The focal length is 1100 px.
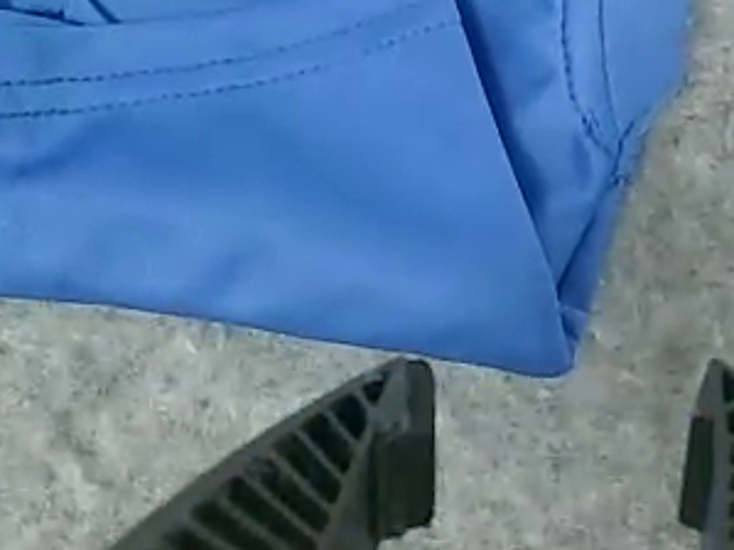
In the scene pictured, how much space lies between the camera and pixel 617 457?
0.793 feet

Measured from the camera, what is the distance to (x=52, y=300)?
8.86 inches

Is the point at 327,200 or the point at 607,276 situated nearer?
the point at 327,200

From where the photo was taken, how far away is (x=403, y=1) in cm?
22.6

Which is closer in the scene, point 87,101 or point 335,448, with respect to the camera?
point 335,448

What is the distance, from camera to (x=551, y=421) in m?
0.241

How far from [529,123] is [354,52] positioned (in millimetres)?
39

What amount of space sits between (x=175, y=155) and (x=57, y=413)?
0.058 m

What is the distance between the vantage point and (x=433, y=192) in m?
0.219

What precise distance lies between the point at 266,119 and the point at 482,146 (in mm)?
44

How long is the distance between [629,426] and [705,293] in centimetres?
3.5

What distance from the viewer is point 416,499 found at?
0.128 metres

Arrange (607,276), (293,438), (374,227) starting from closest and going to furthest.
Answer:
(293,438) → (374,227) → (607,276)

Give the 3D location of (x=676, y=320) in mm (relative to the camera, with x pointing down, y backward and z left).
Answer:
(11, -246, -70)

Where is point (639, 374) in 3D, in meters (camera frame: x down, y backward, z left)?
(0.023, -0.244, -0.061)

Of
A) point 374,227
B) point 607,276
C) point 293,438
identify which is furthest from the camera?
point 607,276

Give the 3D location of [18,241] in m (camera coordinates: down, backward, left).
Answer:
(-0.007, -0.217, 0.065)

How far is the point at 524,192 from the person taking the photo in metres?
0.227

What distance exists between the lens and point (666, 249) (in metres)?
0.248

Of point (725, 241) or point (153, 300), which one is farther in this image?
point (725, 241)

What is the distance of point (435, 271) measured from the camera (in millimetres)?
217

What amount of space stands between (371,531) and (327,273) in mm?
99
